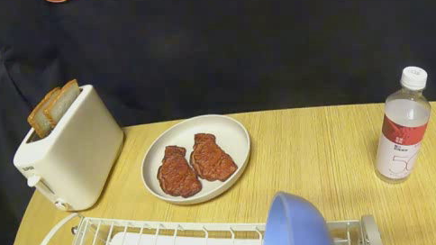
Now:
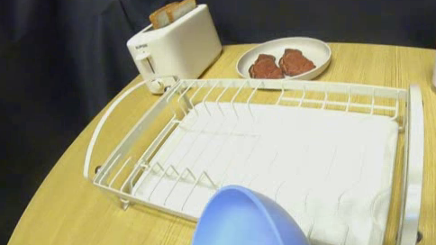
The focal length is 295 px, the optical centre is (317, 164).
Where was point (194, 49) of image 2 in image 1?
[89, 153]
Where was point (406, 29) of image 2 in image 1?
[335, 80]
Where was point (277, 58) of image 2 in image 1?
[187, 153]
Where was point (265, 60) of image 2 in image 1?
[174, 157]
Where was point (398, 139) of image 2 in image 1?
out of view
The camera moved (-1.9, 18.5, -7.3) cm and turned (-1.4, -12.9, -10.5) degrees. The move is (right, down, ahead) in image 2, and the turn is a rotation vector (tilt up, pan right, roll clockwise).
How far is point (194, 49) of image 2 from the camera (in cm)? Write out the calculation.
Match in image 1: (89, 153)
Lens distortion: too large to triangulate
Depth by eye ~ 56.2 cm
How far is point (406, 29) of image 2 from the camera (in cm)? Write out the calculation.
Match in image 1: (335, 80)
Lens distortion: too large to triangulate
Depth by eye ~ 63.5 cm
